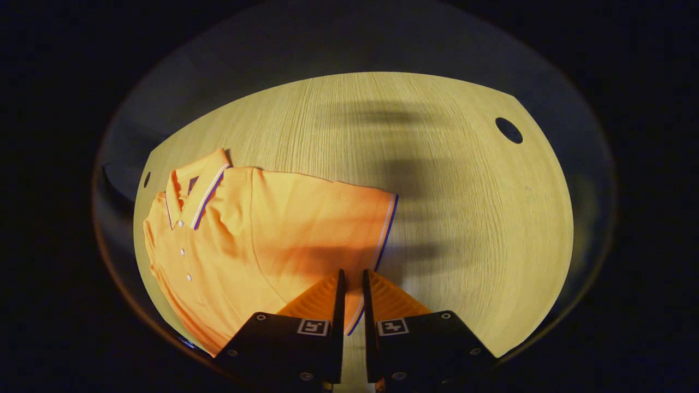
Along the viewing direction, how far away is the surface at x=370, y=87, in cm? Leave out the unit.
19.1
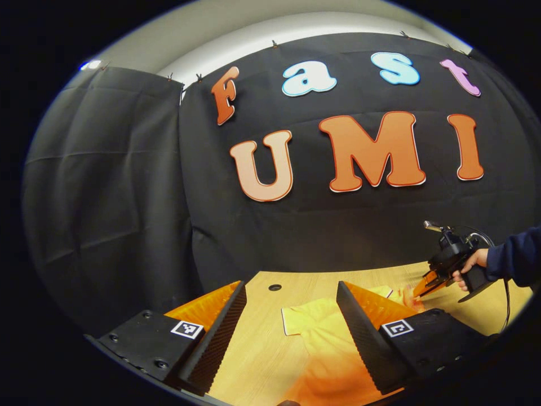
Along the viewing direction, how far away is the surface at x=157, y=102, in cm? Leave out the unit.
81.8
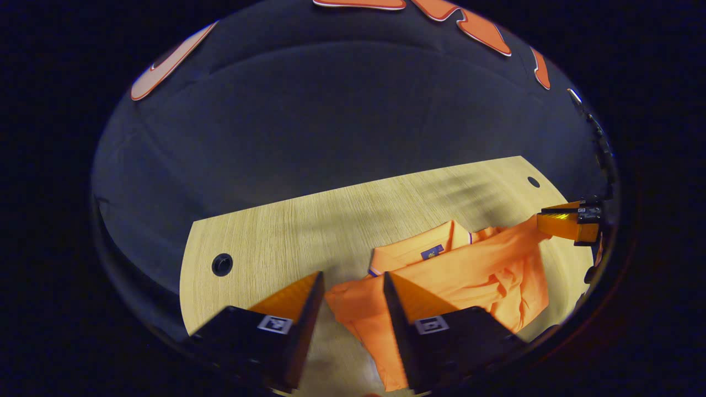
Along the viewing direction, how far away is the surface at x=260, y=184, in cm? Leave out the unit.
31.0
